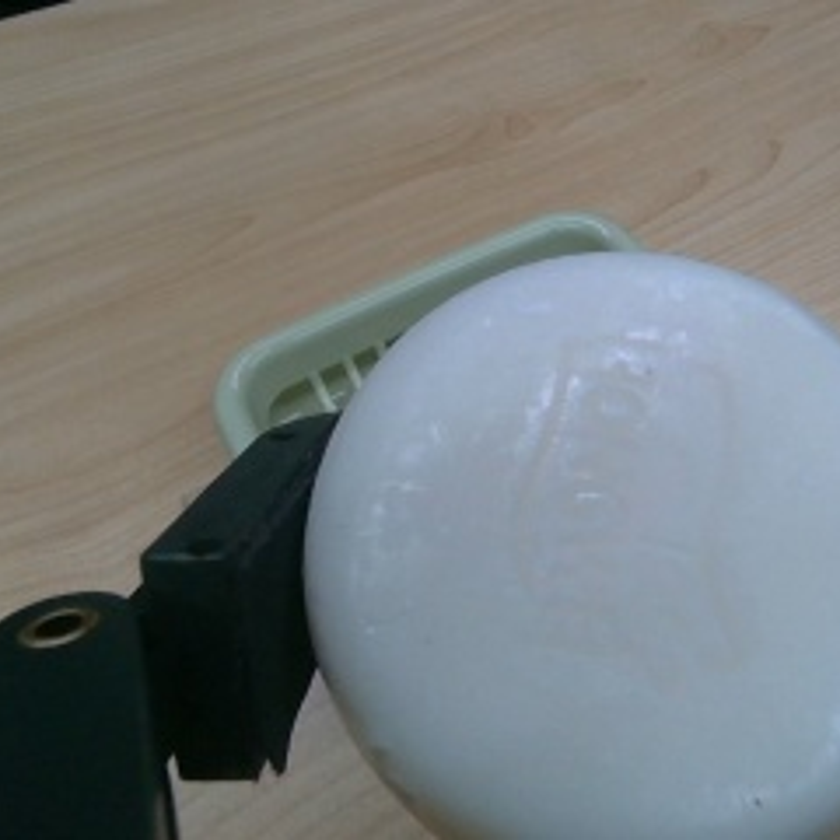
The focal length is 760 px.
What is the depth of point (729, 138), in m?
0.287
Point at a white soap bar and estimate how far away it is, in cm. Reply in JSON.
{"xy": [635, 540], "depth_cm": 7.0}
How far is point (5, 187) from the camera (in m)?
0.274
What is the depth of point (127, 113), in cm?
29.6
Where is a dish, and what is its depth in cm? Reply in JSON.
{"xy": [316, 358], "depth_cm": 20.1}
